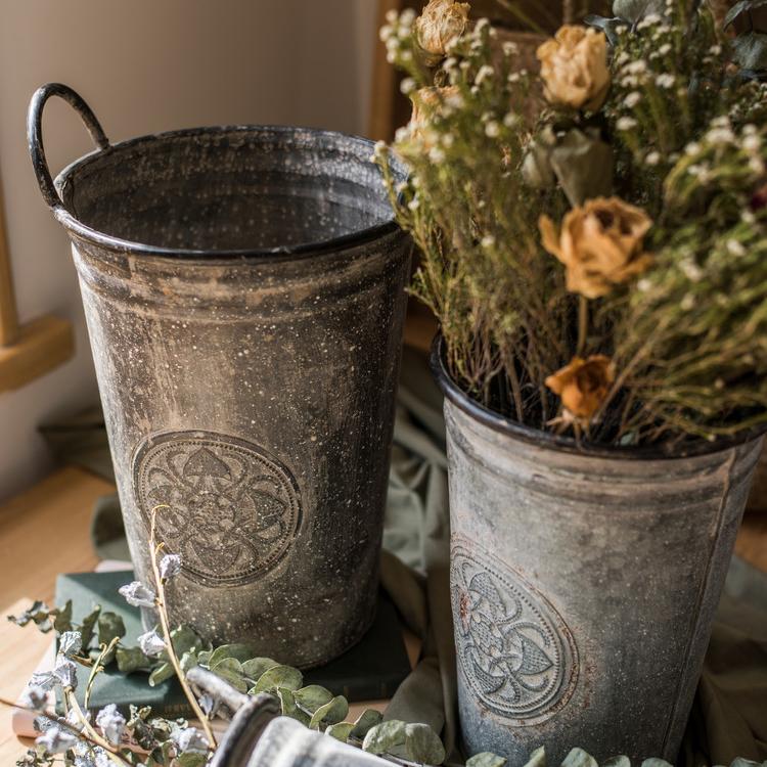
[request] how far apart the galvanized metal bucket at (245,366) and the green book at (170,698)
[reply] About 9.0 inches
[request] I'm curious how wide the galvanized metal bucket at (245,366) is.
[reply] About 7.0 inches
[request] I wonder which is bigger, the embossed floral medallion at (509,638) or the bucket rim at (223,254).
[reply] The bucket rim
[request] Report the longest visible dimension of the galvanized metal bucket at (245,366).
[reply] About 12.6 inches
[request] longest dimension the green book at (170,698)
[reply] About 9.0 inches
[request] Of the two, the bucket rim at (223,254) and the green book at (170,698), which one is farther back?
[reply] The green book
